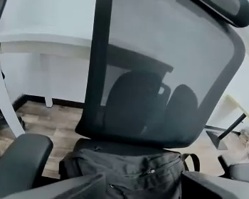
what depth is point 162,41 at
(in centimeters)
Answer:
27.1 centimeters
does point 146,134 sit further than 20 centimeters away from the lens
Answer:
yes
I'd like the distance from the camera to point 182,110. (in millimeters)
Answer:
336 millimeters
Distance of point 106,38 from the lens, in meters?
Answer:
0.263 meters
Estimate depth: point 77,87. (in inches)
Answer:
37.6 inches
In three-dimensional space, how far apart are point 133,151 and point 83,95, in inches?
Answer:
31.4 inches
